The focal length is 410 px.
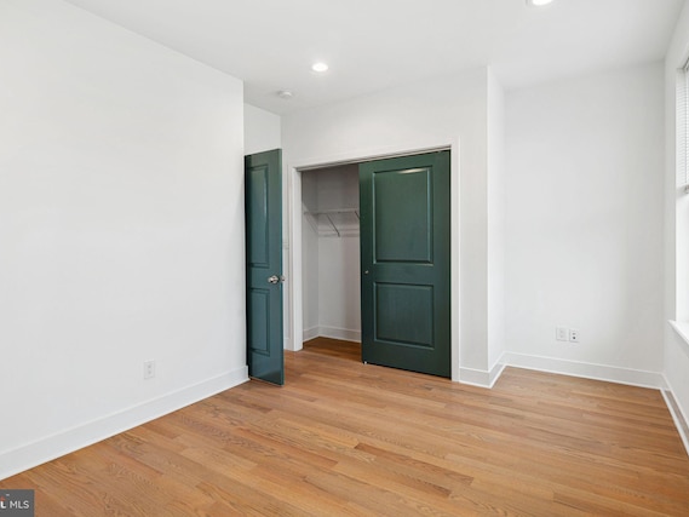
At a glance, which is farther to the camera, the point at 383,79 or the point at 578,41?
the point at 383,79

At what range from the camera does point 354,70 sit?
3.34 metres

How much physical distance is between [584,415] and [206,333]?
2730mm

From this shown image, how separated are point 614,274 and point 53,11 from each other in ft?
14.0

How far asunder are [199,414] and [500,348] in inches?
103

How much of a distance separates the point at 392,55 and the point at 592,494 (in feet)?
9.65

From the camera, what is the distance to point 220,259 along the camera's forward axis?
10.8 ft

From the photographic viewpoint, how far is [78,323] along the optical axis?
2365 millimetres

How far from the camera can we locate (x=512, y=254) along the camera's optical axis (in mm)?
3858

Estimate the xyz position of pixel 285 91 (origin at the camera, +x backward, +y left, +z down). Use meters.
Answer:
(-3.75, 0.54, -1.52)

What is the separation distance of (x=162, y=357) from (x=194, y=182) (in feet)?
4.21

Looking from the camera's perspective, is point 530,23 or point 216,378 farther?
point 216,378

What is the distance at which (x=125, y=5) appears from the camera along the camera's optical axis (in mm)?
2368

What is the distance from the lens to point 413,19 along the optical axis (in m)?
2.60

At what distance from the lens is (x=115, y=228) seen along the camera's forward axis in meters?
2.55

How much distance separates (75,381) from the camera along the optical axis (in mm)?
2359

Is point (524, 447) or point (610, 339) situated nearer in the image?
point (524, 447)

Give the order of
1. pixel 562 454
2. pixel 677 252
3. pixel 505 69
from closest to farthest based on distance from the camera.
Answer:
pixel 562 454, pixel 677 252, pixel 505 69

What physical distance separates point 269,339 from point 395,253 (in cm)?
136

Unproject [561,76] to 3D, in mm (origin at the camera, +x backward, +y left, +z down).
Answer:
(-3508, -1817, -1524)

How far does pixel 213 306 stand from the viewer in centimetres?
323

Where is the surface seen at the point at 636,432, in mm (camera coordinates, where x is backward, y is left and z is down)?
(-2539, -1767, 1057)

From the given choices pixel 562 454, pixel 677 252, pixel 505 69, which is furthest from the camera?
pixel 505 69
